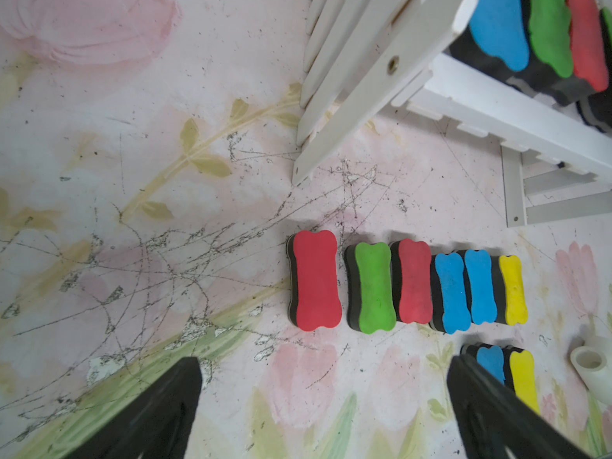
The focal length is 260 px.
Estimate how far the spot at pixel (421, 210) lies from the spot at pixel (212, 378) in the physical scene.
About 9.4 inches
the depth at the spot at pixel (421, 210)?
About 10.9 inches
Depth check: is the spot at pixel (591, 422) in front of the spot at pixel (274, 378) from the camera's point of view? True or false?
False
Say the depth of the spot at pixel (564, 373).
About 12.4 inches
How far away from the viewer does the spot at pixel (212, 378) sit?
About 7.6 inches
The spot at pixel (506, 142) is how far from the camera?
About 5.1 inches
